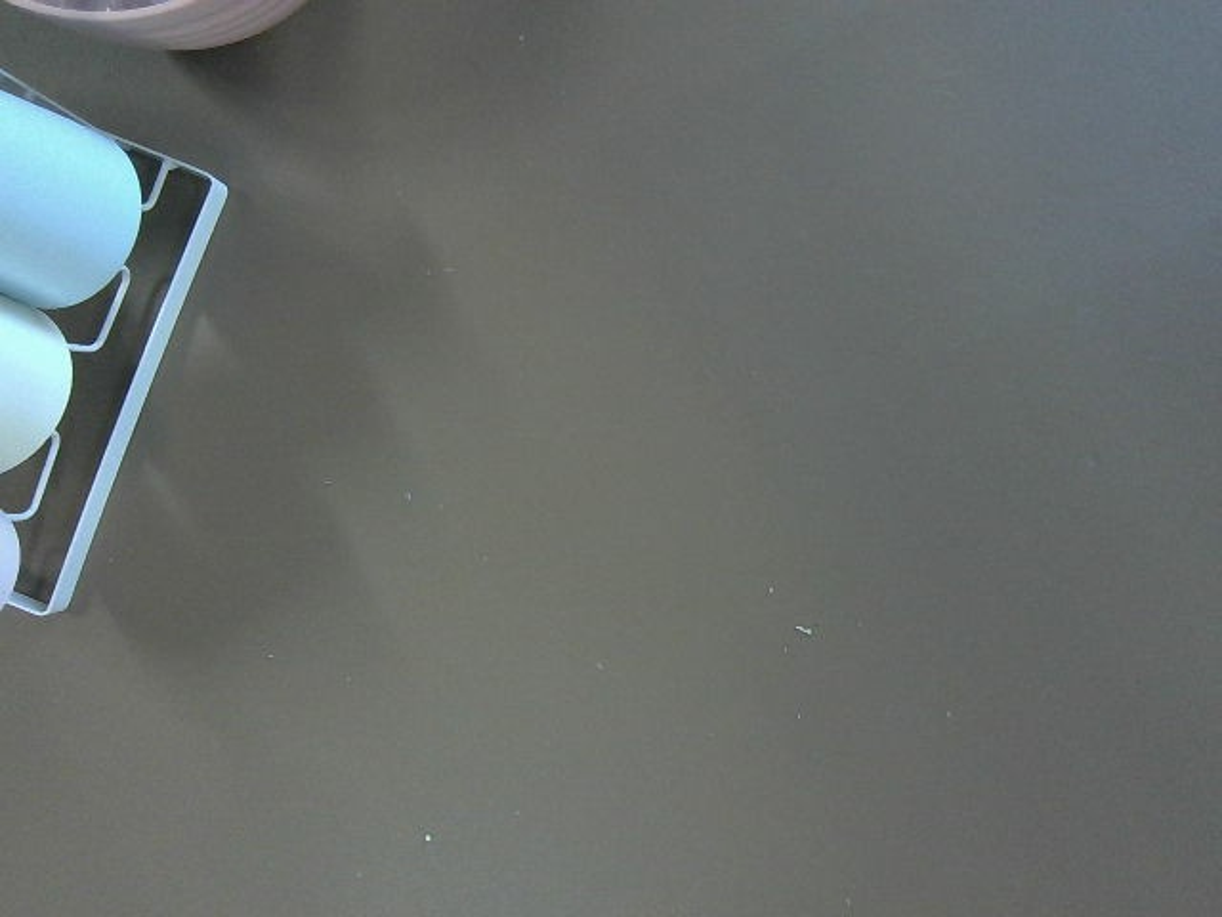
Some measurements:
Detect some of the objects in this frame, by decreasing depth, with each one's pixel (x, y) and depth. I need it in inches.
white metal rack: [60, 518]; 16.9 in
light blue cup: [71, 205]; 12.7 in

